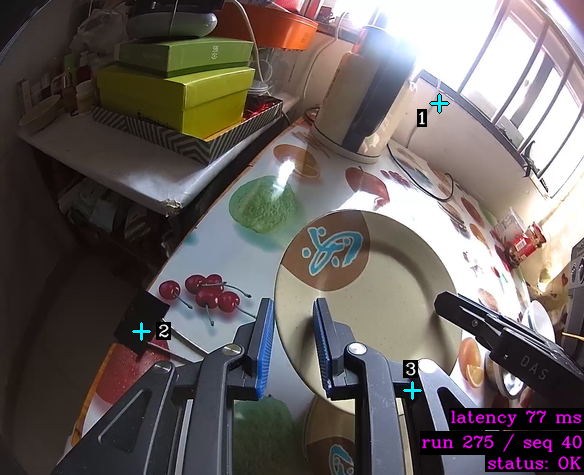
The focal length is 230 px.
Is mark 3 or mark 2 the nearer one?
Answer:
mark 3
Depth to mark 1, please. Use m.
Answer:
0.426
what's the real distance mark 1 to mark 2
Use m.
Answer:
0.711
